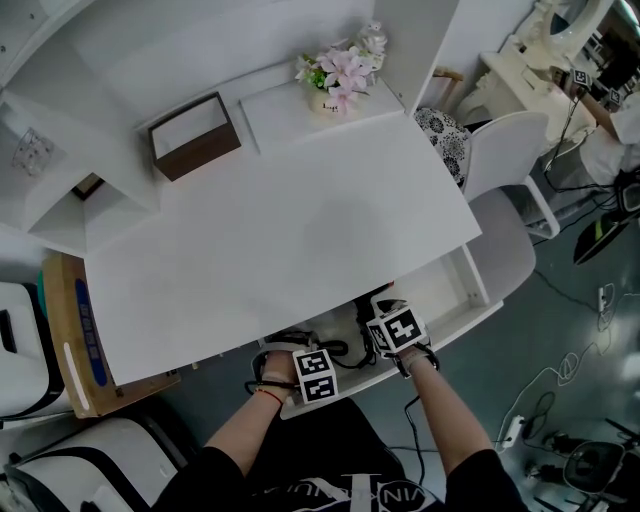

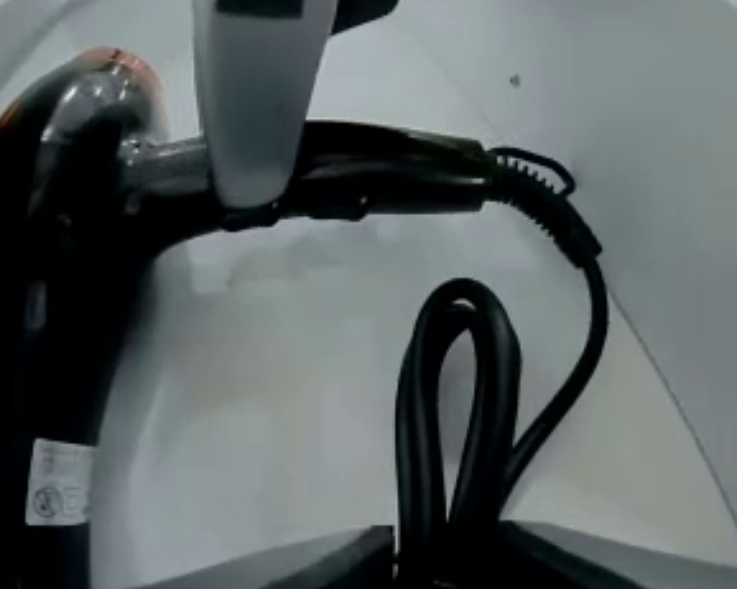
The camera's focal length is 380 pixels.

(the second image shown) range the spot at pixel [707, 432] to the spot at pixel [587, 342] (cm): 5.8
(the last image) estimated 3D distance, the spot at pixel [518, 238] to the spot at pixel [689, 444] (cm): 11.3
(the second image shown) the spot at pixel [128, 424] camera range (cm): 14.5
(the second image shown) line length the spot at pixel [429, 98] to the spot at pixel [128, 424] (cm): 23.5
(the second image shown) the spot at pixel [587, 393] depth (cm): 12.6
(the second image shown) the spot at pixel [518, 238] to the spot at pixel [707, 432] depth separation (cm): 6.2
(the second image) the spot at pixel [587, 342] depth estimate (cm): 13.5
